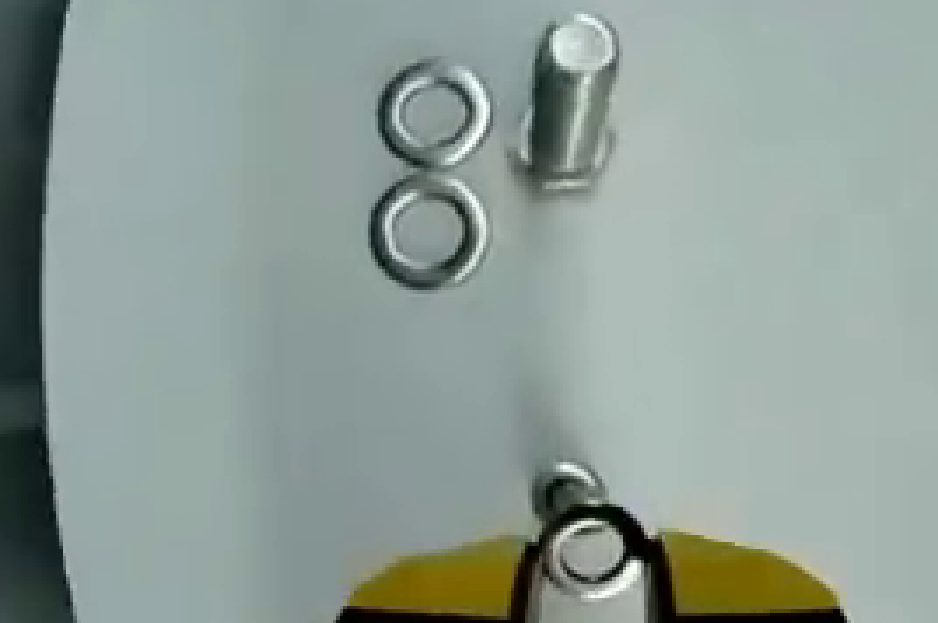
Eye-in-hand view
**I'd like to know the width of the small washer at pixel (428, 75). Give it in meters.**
0.036m

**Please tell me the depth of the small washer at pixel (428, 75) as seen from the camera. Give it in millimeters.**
235mm

